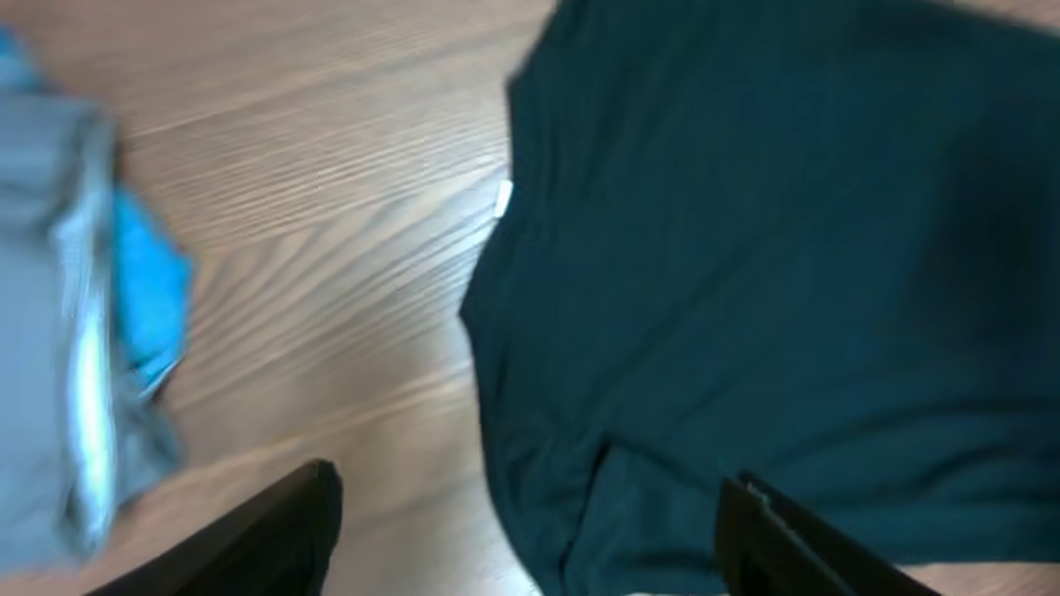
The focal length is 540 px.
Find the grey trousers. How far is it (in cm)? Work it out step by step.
Position in the image: (48, 346)
Endpoints: (89, 103), (89, 555)
Size in pixels = 555 − 103 = 452 px
True size ≈ 24.1 cm
Distance = focal length × true size ÷ size in pixels = 540 × 24.1 ÷ 452 = 28.8 cm
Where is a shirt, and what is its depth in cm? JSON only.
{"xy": [779, 249], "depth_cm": 40.9}
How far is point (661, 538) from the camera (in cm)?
38.3
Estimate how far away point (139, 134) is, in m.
0.34
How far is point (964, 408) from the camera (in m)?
0.43
